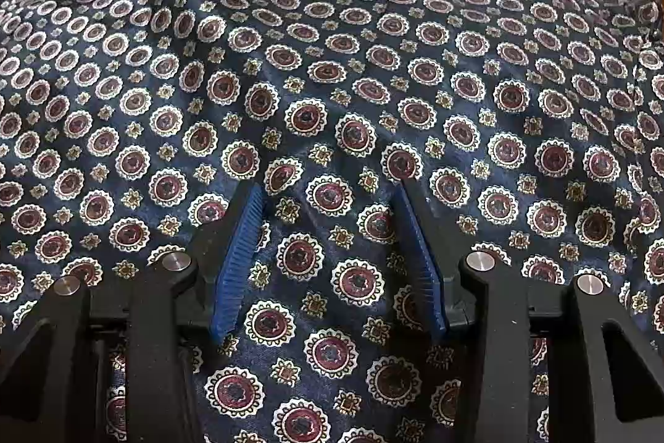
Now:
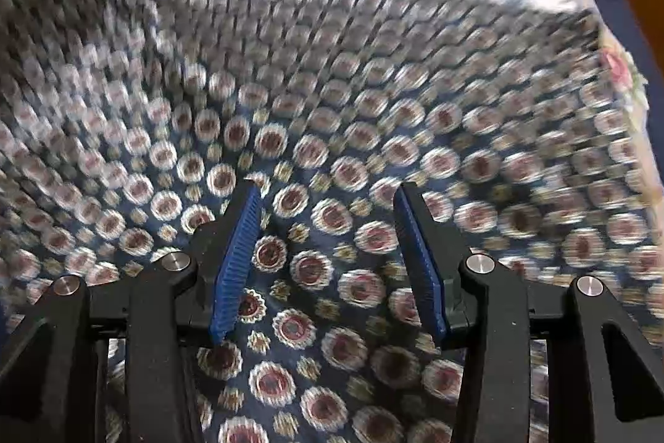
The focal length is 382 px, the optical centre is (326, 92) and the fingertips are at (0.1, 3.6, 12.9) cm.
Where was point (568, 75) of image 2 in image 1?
[634, 63]
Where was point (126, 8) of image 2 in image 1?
out of view
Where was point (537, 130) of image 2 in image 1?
[611, 121]
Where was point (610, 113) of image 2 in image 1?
out of view
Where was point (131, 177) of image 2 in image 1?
[125, 145]
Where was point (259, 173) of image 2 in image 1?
[289, 155]
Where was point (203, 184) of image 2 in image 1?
[216, 163]
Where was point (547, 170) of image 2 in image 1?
[624, 169]
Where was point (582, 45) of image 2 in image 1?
[644, 33]
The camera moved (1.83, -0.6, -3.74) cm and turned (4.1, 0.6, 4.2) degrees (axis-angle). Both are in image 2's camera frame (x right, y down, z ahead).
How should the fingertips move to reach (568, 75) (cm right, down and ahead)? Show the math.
Match in image 1: (634, 63)
Lens distortion: too large to triangulate
Estimated depth ≈ 19.2 cm
Right of the camera ≈ 14.3 cm
Down from the camera ≈ -1.0 cm
From the fingertips = (right, down, depth) - fingertips = (14.3, -1.0, 19.2) - (0.1, 3.6, 12.9) = (14.2, -4.6, 6.3) cm
Between the fingers? no
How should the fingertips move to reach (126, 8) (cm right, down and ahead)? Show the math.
Match in image 1: out of view, so can't triangulate
Estimated depth ≈ 29.3 cm
Right of the camera ≈ -17.3 cm
Down from the camera ≈ -7.2 cm
From the fingertips = (right, down, depth) - fingertips = (-17.3, -7.2, 29.3) - (0.1, 3.6, 12.9) = (-17.4, -10.8, 16.4) cm
Between the fingers? no
